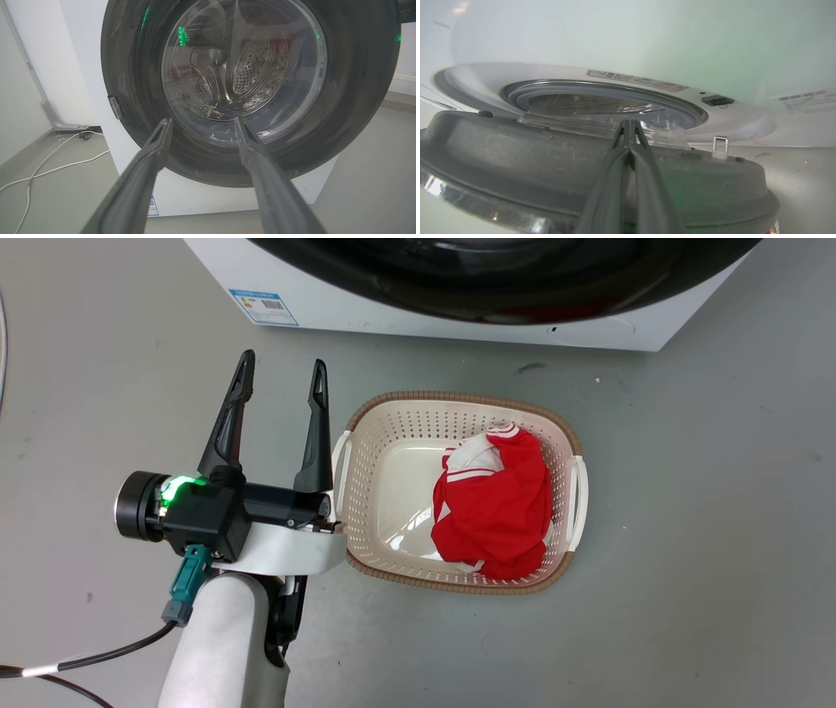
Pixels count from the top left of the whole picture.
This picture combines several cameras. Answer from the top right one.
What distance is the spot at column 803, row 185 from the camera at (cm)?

40.7

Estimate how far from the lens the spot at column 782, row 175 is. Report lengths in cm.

44.7

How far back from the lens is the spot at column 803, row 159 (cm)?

41.7

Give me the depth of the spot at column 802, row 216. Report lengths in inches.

15.5

